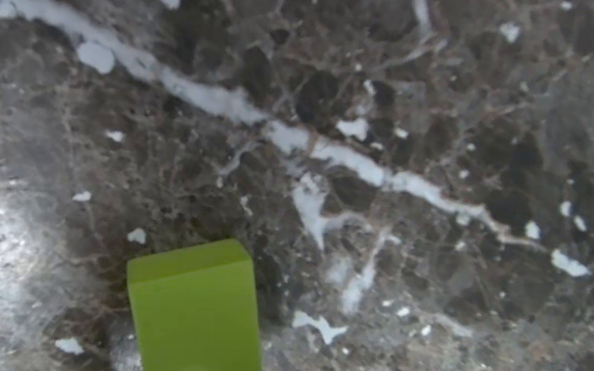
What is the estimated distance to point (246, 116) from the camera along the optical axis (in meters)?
0.097

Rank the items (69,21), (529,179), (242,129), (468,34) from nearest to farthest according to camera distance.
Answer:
(69,21), (242,129), (468,34), (529,179)

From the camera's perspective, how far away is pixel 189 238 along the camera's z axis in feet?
0.317

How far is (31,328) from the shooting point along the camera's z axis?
8.3 centimetres

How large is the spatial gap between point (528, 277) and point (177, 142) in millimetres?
127

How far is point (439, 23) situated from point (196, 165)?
7.4cm

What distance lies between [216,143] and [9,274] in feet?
0.197

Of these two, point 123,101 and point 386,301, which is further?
point 386,301

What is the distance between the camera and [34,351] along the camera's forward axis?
0.084 meters

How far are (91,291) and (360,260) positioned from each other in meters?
0.078

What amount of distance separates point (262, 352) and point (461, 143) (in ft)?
0.268

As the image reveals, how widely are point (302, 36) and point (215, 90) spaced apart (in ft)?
0.083

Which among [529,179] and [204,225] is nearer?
[204,225]

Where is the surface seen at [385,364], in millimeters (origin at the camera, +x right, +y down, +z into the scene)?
(27, 55, 133)

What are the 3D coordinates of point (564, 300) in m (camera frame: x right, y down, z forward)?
(0.091, 0.039, 0.159)

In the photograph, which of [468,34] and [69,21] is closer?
[69,21]

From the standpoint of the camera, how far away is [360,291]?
4.84 inches

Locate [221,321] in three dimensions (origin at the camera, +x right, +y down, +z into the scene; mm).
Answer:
(-18, 31, 89)

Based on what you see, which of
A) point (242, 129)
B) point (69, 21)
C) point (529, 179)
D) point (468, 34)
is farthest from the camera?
point (529, 179)

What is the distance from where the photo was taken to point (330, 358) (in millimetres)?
124

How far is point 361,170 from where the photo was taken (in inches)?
4.50

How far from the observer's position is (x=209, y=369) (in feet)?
0.294

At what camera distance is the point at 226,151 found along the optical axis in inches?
3.81
